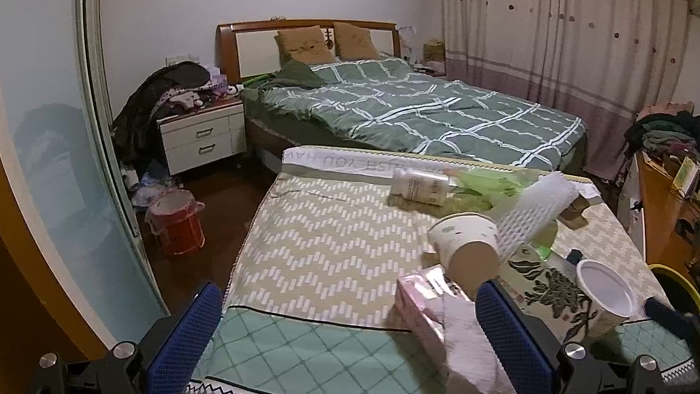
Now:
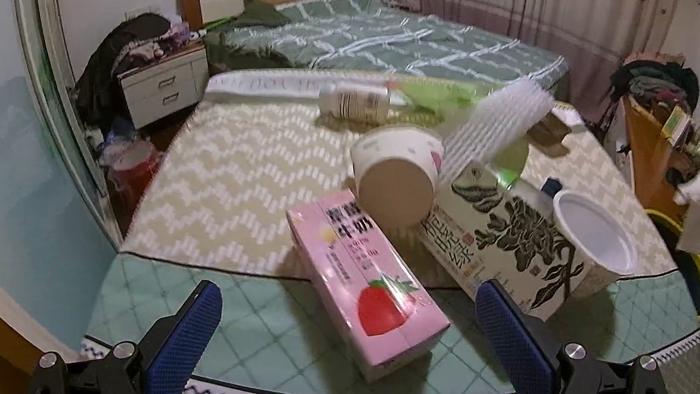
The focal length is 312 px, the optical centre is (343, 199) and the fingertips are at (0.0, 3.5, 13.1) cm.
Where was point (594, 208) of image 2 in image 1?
[606, 271]
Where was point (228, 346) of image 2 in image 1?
[353, 379]
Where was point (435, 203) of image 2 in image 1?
[498, 273]
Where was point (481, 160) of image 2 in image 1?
[525, 239]
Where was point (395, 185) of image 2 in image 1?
[474, 261]
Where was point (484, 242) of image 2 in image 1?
[531, 300]
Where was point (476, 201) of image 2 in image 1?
[526, 271]
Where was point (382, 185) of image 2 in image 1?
[465, 261]
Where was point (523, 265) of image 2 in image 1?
[557, 314]
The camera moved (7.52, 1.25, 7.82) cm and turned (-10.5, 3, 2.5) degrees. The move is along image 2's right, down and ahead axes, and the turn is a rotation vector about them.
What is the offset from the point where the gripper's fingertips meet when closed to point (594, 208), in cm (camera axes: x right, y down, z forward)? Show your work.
Match in image 1: (606, 271)
Lens distortion: too large to triangulate
Depth ≈ 21.3 cm
Right of the camera ≈ 22.6 cm
Down from the camera ≈ 0.8 cm
Offset = (right, down, depth) − fingertips = (22.6, 0.8, 21.3) − (0.0, 3.5, 13.1) = (22.6, -2.7, 8.2) cm
Between the fingers? no
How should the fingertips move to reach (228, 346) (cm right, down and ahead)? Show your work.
Match in image 1: (353, 379)
Lens distortion: too large to triangulate
Depth ≈ 17.5 cm
Right of the camera ≈ -7.4 cm
Down from the camera ≈ 9.5 cm
Offset = (right, down, depth) − fingertips = (-7.4, 9.5, 17.5) − (0.0, 3.5, 13.1) = (-7.4, 6.0, 4.4) cm
Between the fingers? no
